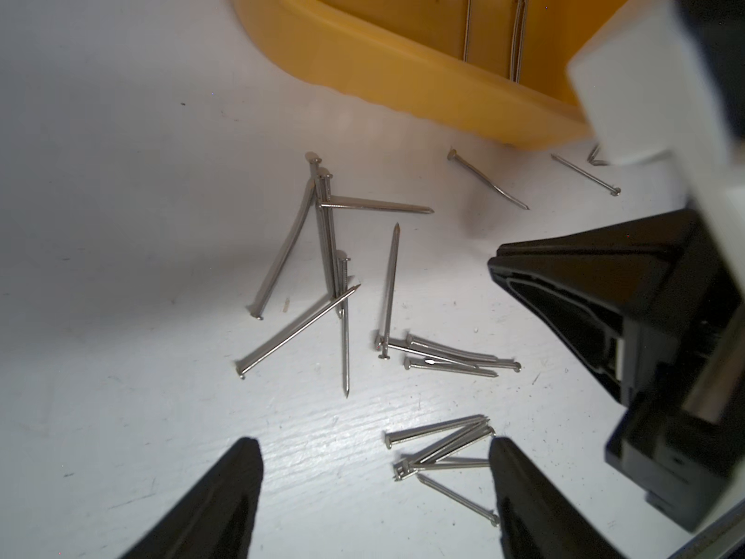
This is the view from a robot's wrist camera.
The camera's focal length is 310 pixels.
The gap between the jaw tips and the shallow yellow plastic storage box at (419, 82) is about 0.142 m.
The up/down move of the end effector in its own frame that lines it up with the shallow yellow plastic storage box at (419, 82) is 0.097 m up.
